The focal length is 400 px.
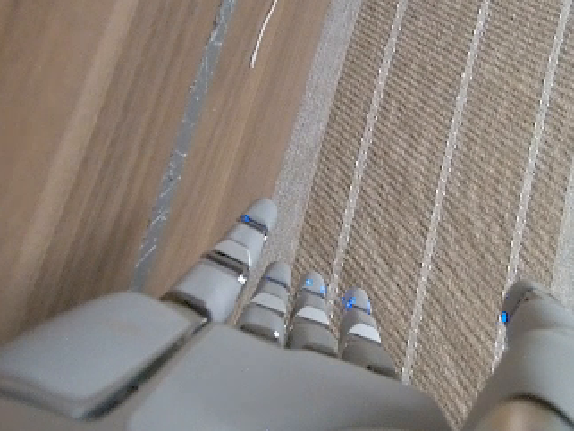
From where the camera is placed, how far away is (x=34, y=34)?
13.8 cm

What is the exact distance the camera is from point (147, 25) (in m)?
0.190

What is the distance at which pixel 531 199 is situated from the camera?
451 mm

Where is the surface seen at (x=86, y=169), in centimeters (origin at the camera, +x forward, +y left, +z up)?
(17.6, 7.8, 1.6)

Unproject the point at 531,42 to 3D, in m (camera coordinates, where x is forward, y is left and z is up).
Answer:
(0.492, -0.321, 0.209)

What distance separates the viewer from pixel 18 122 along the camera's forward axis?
140mm

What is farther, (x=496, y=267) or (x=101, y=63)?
(x=496, y=267)

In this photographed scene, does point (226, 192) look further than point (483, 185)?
No

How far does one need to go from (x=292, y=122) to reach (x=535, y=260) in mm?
330

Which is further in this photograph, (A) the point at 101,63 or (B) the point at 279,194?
(B) the point at 279,194

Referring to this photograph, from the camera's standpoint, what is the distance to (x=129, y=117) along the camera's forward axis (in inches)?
7.69

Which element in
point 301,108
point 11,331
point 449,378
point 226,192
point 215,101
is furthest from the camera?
point 301,108

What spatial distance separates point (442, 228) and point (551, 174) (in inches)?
6.10

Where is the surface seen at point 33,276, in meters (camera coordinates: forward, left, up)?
(0.163, 0.092, -0.022)

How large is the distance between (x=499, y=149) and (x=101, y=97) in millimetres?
448

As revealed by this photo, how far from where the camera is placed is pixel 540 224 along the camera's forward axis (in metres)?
0.445

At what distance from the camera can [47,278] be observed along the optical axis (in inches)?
6.69

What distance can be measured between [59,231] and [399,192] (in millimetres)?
374

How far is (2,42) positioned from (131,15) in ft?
0.199

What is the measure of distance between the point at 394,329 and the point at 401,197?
0.146 metres

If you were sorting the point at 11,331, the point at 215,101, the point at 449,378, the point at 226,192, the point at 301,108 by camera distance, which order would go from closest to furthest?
the point at 11,331 → the point at 215,101 → the point at 226,192 → the point at 449,378 → the point at 301,108

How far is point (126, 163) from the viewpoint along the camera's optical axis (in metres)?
0.202

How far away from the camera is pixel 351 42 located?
0.514 metres
